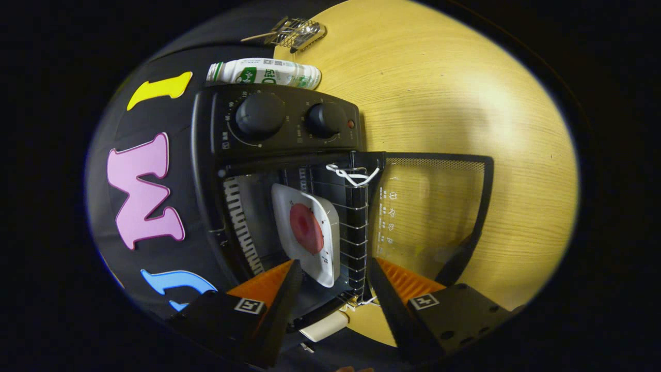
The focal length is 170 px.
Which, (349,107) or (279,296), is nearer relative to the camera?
(279,296)

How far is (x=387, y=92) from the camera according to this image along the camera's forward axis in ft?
0.558

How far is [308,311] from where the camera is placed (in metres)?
0.196

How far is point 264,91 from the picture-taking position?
98 millimetres

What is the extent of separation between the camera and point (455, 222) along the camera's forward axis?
15.6 cm

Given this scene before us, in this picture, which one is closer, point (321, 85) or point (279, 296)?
point (279, 296)

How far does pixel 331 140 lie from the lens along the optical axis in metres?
0.153

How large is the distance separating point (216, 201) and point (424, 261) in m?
0.244

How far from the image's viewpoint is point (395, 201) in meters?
0.202

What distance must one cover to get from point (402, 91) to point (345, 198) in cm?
16.4

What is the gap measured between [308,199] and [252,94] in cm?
13.5

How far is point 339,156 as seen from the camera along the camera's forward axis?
0.165 meters

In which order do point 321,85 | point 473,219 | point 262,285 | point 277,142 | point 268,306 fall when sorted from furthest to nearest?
point 321,85, point 473,219, point 277,142, point 262,285, point 268,306

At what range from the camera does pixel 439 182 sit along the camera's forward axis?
0.162m

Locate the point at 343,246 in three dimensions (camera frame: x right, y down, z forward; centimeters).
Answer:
(1.1, 7.9, 20.9)

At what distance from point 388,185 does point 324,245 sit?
11.4cm

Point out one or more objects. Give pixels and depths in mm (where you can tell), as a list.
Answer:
- wire rack (357,228)
- wooden table (464,93)
- small wire basket (297,31)
- black toaster oven (207,154): 80 mm
- white square plate (288,206): 227 mm
- white string (352,176)

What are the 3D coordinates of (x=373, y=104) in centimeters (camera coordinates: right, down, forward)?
(5.0, -13.2, 18.9)
